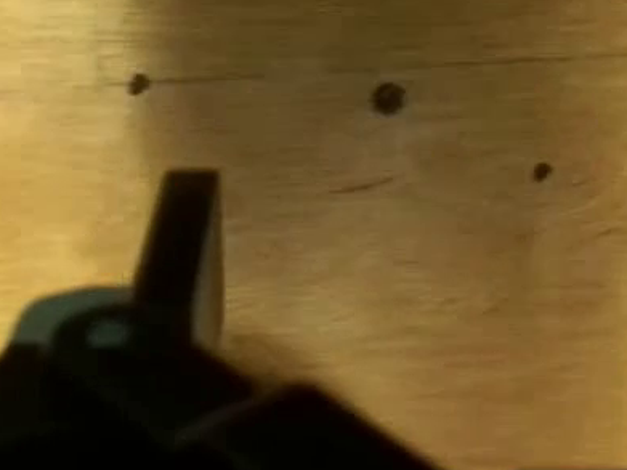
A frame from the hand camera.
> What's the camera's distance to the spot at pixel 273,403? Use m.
approximately 0.10 meters
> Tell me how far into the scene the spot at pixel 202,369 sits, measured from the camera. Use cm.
approximately 11 centimeters
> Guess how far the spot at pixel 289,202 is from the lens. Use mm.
approximately 338 millimeters
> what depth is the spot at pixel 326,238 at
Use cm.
approximately 34 centimeters
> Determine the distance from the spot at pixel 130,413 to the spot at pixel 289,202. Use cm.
approximately 24 centimeters
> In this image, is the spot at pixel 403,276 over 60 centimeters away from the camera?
no
